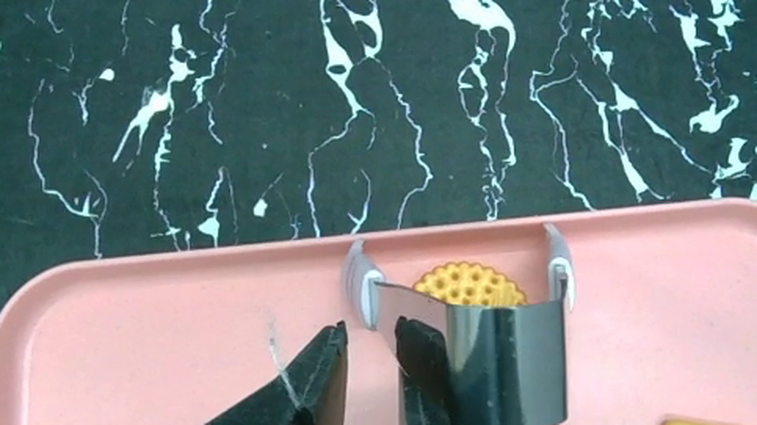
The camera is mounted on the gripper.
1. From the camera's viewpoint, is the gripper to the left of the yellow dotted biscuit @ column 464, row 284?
yes
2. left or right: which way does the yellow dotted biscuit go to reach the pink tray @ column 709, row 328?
right
